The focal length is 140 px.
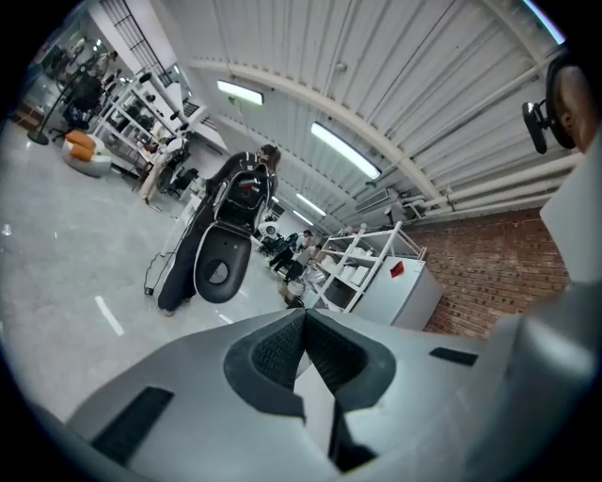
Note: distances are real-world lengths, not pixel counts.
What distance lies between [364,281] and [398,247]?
2.854 ft

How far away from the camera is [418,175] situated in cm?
166.9

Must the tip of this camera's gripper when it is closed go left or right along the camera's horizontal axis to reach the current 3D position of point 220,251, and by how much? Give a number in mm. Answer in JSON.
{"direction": "left", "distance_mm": 550}

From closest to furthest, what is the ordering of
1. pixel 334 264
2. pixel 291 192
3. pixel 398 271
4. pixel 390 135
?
pixel 398 271 → pixel 390 135 → pixel 334 264 → pixel 291 192

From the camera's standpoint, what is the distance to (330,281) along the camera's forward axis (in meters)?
2.507

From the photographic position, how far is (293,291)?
2.672 meters

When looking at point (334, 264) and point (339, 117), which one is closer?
point (339, 117)

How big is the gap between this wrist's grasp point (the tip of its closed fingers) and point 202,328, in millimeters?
1395

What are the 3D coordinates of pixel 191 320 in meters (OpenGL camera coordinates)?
(-0.949, -0.697, -0.917)

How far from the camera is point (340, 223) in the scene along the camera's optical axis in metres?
5.134

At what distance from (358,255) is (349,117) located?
82.19 inches

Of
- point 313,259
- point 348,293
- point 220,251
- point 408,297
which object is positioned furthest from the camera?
point 313,259

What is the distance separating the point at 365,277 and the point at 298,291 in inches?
54.96

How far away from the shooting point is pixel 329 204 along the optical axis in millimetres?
4829

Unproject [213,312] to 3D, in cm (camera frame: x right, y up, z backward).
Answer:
(-91.9, -75.7, -122.0)

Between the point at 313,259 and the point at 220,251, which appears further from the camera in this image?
the point at 313,259

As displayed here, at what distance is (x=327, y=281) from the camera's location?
2.566m

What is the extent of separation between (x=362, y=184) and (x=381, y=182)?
51.9 centimetres

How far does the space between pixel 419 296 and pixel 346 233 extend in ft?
9.014

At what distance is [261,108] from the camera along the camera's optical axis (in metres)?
2.485

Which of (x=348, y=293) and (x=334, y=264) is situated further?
(x=334, y=264)

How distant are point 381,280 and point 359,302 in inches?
14.18

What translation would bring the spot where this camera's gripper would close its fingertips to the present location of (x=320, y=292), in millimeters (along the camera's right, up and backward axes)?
(301, -949, -2417)

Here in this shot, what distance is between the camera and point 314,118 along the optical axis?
2.095 meters

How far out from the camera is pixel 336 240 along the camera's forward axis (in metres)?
3.955

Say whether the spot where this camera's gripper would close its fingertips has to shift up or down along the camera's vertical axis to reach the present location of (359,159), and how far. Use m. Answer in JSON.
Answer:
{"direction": "up", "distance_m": 1.223}

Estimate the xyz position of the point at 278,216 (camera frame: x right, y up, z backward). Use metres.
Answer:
(-0.984, 0.854, -5.562)
